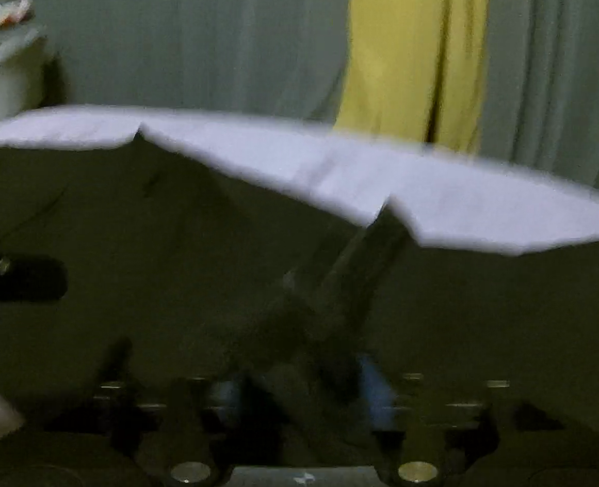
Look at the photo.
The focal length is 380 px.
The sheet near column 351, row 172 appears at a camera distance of 32 centimetres.
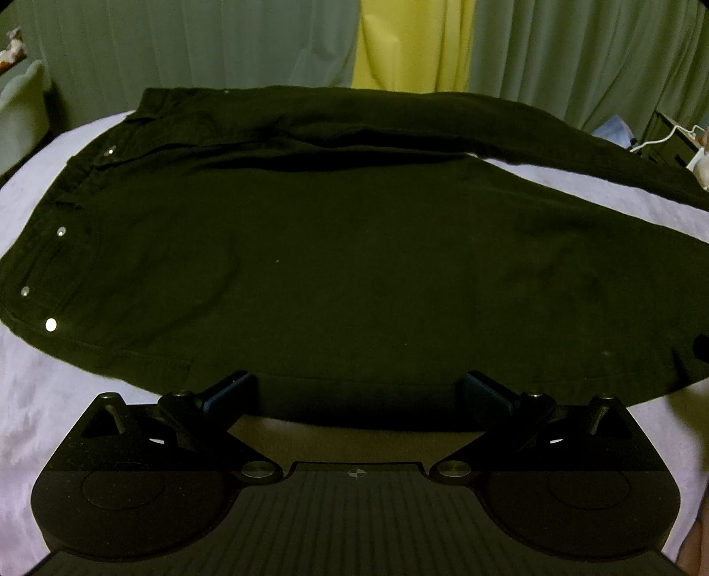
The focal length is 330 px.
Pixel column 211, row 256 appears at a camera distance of 18 centimetres.
